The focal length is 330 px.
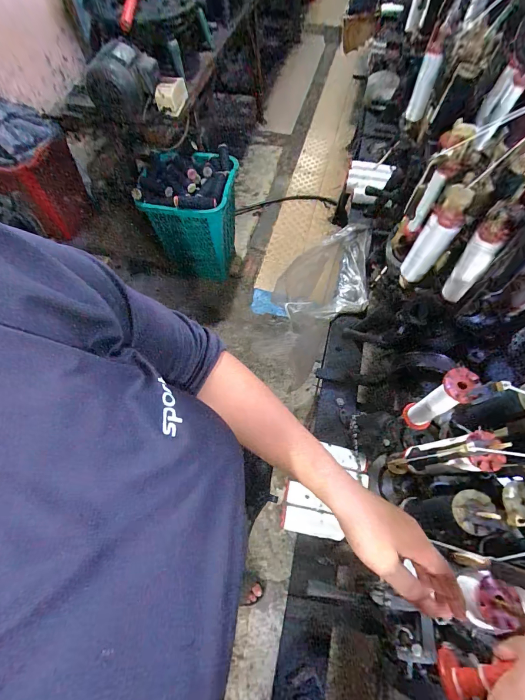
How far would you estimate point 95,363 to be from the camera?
0.220 metres

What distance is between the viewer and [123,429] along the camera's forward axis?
0.225 metres

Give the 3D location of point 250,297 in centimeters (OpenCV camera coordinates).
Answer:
(-6.3, -27.4, 173.5)

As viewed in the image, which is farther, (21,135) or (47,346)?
(21,135)

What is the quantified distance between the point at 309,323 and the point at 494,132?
549 millimetres

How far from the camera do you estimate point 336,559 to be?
0.608 m

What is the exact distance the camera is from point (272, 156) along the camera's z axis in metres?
2.110

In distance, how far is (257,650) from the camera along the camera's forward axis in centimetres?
107.0

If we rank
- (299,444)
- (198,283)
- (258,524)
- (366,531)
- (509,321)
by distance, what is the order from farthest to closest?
(198,283) > (258,524) > (509,321) > (299,444) > (366,531)

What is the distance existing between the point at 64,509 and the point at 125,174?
5.157 feet

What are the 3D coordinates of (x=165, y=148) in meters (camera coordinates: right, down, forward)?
(-0.394, -0.820, 1.355)

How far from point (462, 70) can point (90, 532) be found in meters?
1.032

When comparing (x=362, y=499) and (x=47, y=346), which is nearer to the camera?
(x=47, y=346)

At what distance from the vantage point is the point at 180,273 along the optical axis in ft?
5.717

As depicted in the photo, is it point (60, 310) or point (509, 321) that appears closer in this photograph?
point (60, 310)

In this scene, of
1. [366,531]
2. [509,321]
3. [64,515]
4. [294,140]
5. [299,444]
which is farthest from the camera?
[294,140]

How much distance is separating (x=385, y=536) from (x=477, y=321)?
49.2cm

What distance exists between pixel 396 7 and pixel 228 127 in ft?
3.865

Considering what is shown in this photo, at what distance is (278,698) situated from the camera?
552 mm

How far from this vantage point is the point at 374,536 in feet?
1.024

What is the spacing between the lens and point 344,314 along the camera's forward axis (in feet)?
2.885

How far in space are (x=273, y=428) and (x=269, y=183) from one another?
2104mm

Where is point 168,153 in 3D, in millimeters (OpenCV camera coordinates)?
(-386, -803, 1362)
